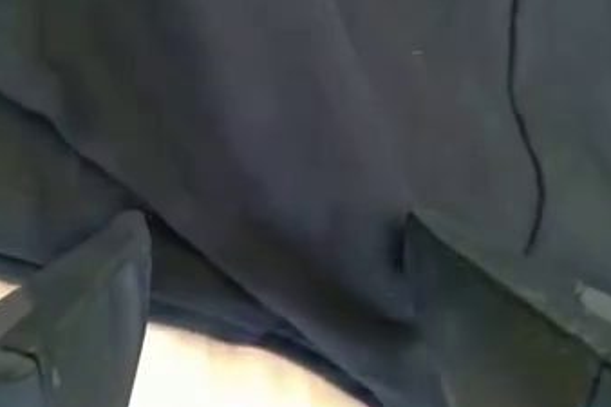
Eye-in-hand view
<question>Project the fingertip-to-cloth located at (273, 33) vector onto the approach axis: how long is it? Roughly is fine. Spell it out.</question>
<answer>Three centimetres</answer>
